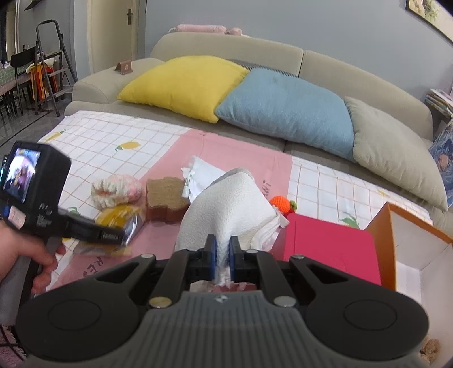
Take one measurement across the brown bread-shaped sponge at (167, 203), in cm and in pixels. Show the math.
Physical span ≈ 7.8 cm
Opposite edges: (167, 176), (167, 223)
Apparent span = 223 − 176 = 47 px
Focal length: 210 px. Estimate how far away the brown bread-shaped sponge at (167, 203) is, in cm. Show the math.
Distance = focal length × physical span ÷ apparent span = 210 × 7.8 ÷ 47 = 34.9 cm
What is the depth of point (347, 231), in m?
0.21
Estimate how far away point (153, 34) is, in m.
1.28
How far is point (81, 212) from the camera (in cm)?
33.0
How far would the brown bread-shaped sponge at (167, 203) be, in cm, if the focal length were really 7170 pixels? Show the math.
Distance = focal length × physical span ÷ apparent span = 7170 × 7.8 ÷ 47 = 1189.9 cm
